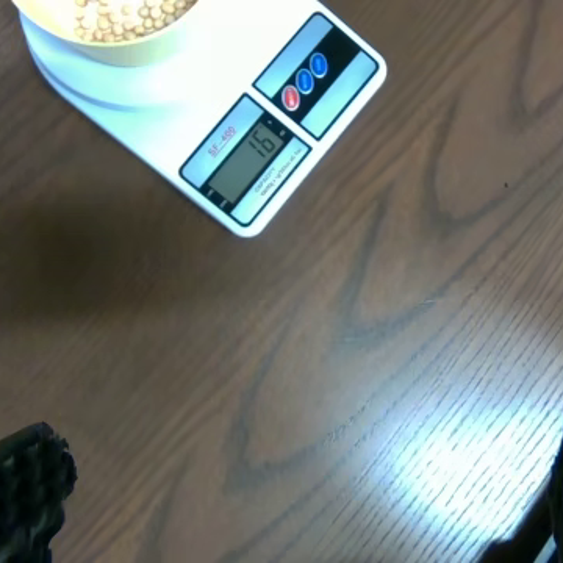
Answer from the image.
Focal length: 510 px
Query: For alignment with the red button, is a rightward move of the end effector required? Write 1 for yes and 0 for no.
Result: 0
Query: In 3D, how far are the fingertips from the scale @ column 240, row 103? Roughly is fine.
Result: It's 273 millimeters.
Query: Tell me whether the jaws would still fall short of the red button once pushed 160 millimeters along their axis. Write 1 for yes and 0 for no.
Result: 1
